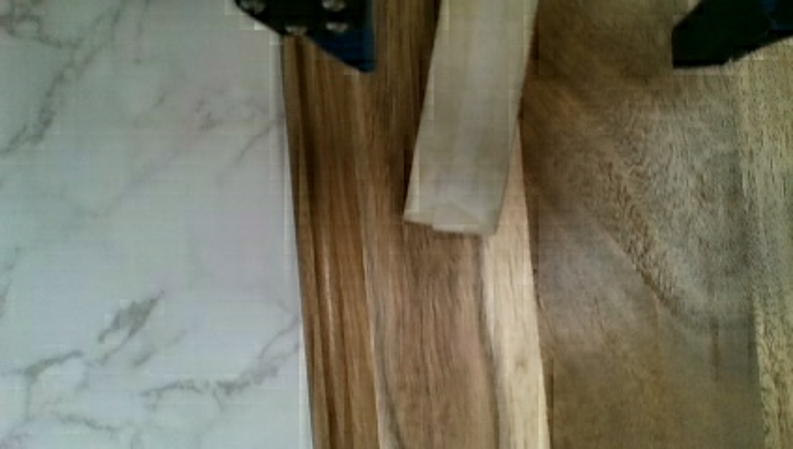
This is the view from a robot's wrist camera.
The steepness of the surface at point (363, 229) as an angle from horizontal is 4 deg.
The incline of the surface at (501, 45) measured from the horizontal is 6 deg.
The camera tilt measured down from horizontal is 78 deg.
